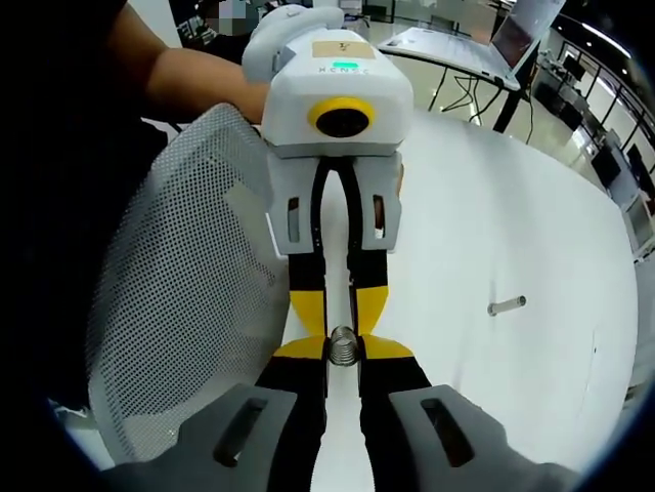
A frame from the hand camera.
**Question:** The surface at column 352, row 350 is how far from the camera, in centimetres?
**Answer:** approximately 10.2 centimetres

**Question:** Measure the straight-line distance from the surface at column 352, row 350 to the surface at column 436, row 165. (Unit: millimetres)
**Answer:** approximately 306 millimetres

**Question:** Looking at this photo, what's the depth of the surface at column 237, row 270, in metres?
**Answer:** approximately 0.231 metres

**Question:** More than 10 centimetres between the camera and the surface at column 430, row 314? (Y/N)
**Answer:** Y

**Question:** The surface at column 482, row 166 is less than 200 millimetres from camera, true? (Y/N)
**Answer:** N

